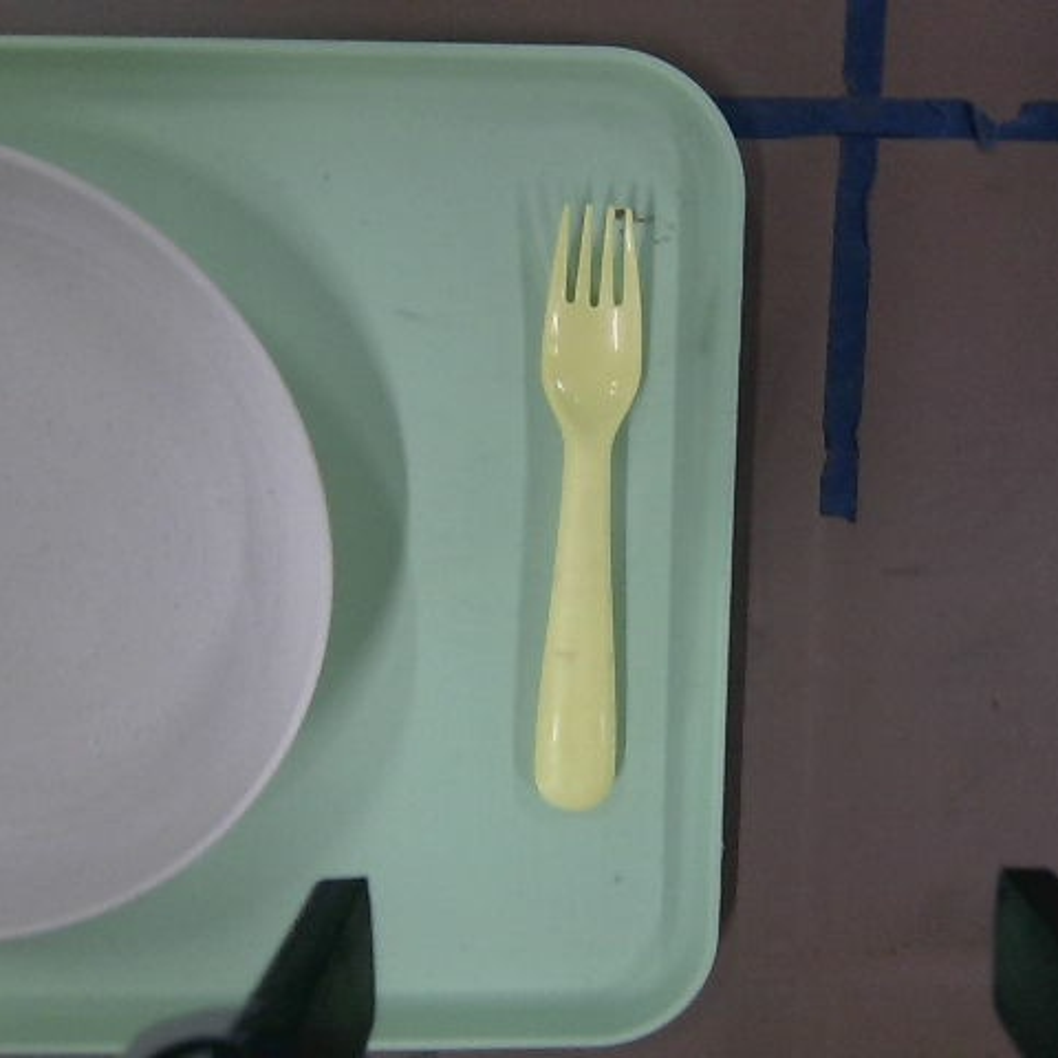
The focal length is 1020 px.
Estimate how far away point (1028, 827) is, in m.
0.294
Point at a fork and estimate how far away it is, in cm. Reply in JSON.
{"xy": [589, 325], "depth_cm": 26.1}
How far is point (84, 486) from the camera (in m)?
0.260
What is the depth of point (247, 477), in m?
0.262
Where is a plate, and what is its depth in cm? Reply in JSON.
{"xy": [115, 472], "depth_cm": 26.0}
